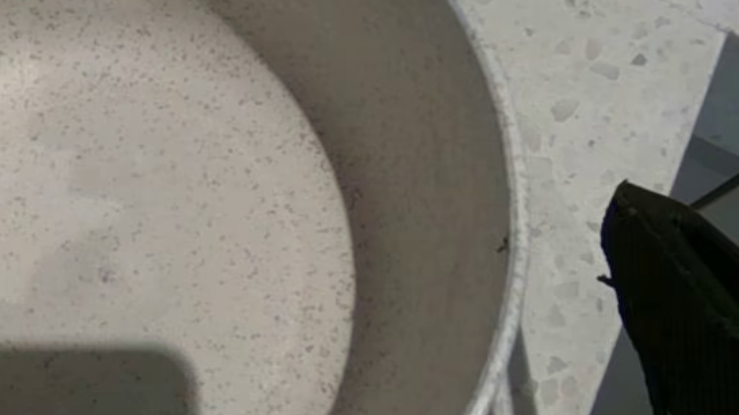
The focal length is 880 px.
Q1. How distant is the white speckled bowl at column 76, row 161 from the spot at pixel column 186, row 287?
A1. approximately 3.2 cm

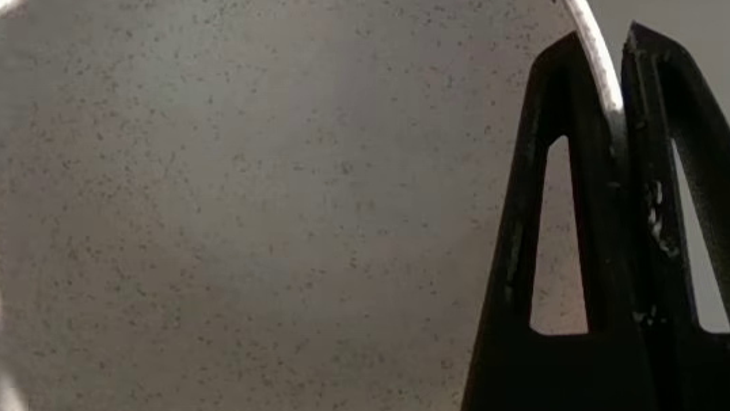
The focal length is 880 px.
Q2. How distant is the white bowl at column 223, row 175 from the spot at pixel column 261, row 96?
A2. approximately 1.9 cm

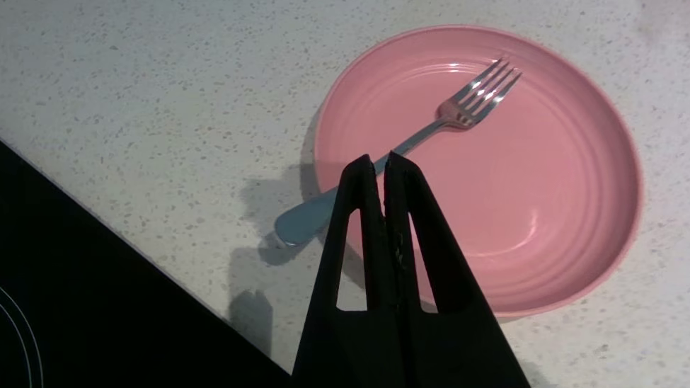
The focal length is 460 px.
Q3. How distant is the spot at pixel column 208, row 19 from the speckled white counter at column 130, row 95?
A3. approximately 7.8 cm

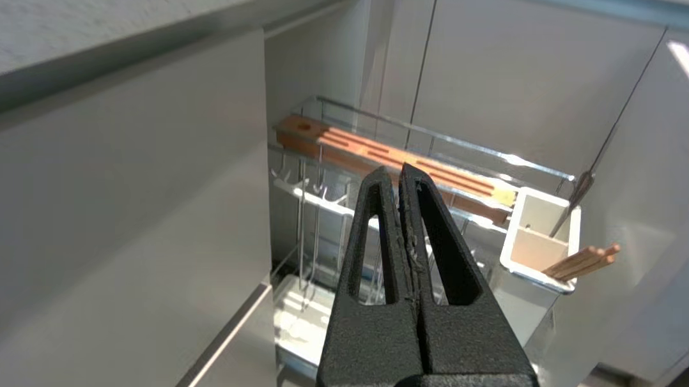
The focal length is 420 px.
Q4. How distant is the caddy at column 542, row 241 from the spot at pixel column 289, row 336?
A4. approximately 50.5 cm

